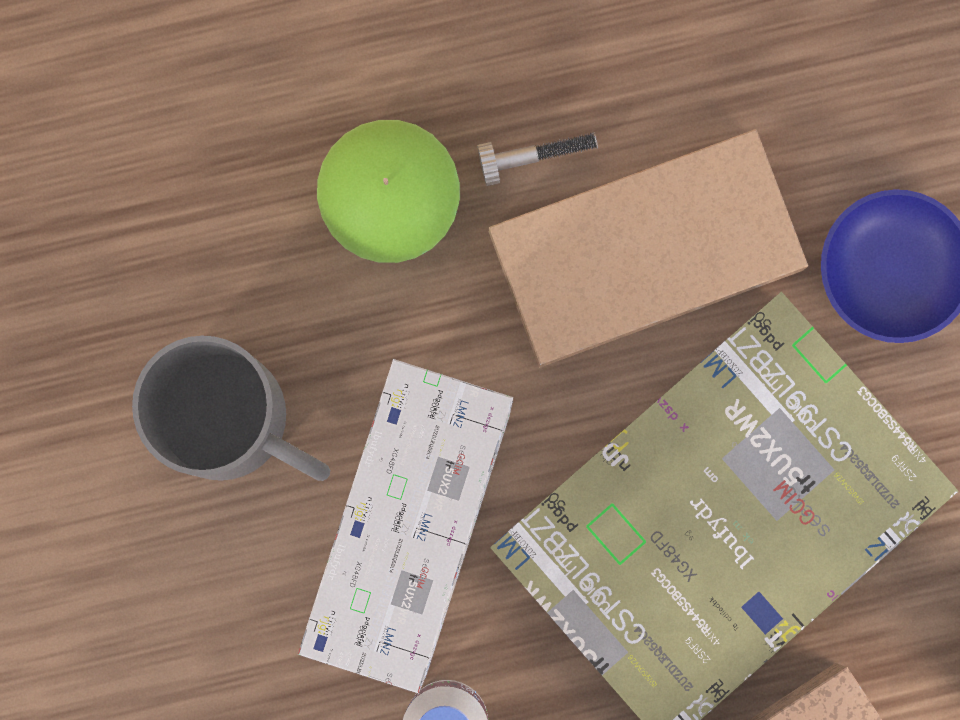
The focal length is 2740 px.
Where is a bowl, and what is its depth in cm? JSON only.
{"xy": [894, 266], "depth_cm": 154.5}
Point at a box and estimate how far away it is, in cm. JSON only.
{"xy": [647, 248], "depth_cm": 152.3}
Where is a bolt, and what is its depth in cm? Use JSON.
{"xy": [528, 155], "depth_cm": 153.7}
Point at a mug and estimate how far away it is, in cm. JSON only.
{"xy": [214, 412], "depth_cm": 154.0}
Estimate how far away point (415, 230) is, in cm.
148.9
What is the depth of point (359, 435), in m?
1.543
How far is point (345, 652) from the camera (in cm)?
133.7
